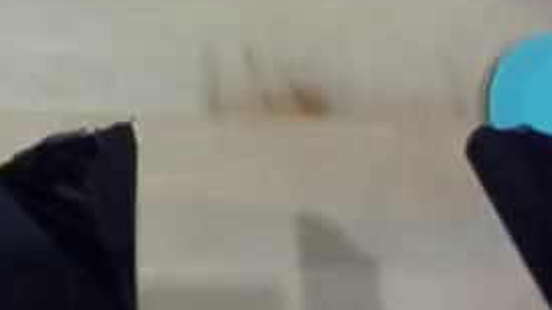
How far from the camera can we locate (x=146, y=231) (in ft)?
1.38

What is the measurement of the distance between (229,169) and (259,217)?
0.03m

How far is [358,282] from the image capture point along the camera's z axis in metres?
0.44

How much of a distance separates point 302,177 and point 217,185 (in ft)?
0.17

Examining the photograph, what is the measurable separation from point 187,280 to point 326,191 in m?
0.10

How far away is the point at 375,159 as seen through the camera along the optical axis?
46.1cm

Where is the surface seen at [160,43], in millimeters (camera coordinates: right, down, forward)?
(-71, -69, 449)

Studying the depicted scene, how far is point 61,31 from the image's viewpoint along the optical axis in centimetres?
43.7

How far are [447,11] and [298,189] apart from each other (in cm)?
15.7

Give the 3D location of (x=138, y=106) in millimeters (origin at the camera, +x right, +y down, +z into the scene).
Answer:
(-82, -29, 437)

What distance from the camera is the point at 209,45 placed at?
1.495 feet

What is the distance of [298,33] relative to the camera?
1.543 ft

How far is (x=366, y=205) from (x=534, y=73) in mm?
138

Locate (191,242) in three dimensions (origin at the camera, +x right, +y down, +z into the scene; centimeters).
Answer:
(-4.9, 5.0, 42.6)

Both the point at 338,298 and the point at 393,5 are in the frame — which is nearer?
the point at 338,298

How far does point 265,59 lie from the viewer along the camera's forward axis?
1.514ft

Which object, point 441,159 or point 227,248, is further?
point 441,159

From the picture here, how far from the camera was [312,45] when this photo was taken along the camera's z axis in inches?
18.52

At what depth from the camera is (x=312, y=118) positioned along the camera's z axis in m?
0.46

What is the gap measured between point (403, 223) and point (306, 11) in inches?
5.60
